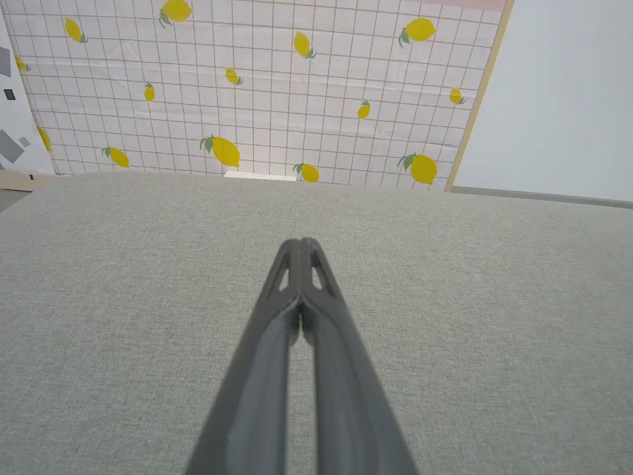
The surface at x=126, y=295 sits 24.5 cm from the camera.
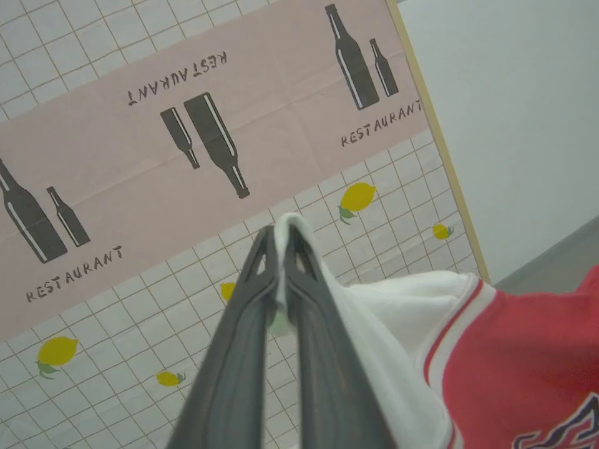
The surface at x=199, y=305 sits 51.6 cm from the camera.
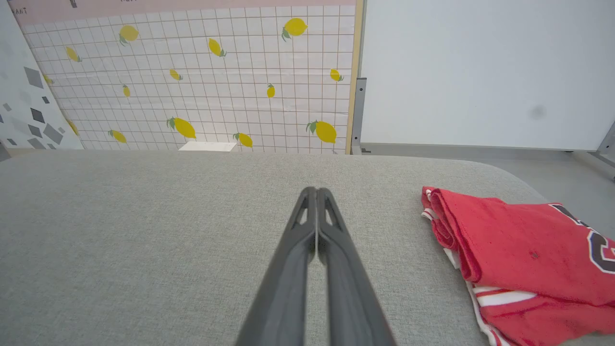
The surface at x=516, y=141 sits 103.1 cm from the camera.
